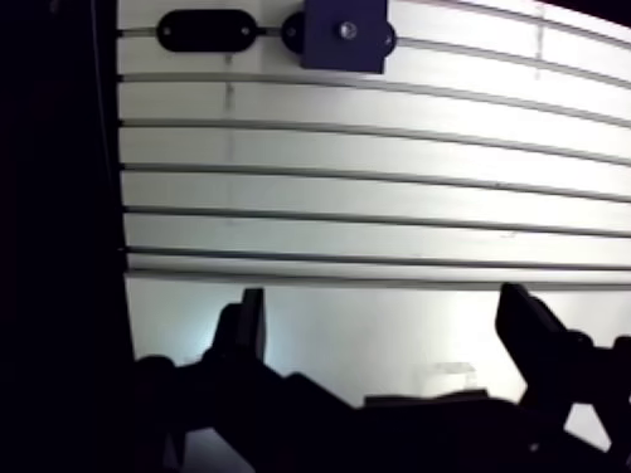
Give me the depth of the point at (x=95, y=55). -> approx. 462 mm
How much distance separates the camera from the point at (x=608, y=84)? -> approx. 497 mm
the depth at the point at (x=252, y=313)? -> approx. 144 mm
Would the point at (x=310, y=311) be more than 900 mm from the camera in this shot? Yes or no? -> no
what's the real distance the point at (x=252, y=313) to the point at (x=160, y=66) -> approx. 413 mm
